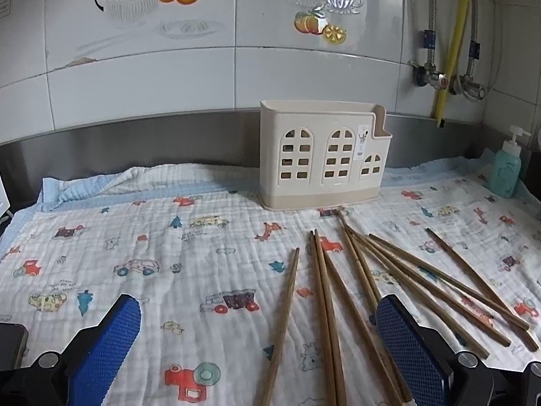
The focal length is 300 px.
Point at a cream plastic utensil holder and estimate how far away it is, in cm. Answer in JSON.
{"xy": [322, 154], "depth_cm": 37.9}
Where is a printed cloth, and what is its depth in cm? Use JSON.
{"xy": [159, 278], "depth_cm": 29.0}
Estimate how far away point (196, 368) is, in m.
0.206
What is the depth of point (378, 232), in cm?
36.8
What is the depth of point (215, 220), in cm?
38.6
